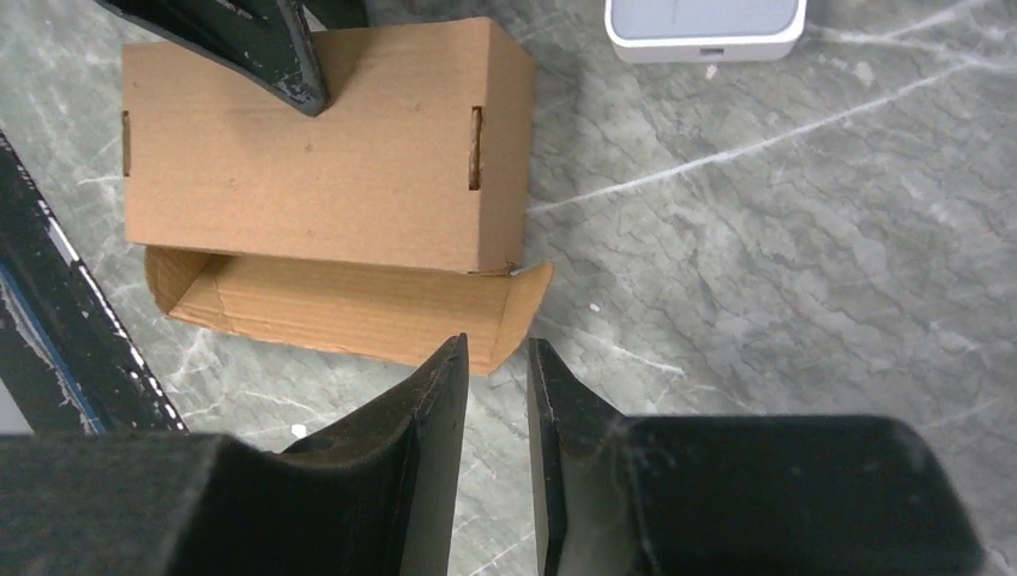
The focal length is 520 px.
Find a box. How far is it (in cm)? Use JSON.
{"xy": [326, 227], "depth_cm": 20.9}
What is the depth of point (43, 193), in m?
0.33
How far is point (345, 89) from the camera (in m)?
0.20
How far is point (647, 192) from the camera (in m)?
0.22
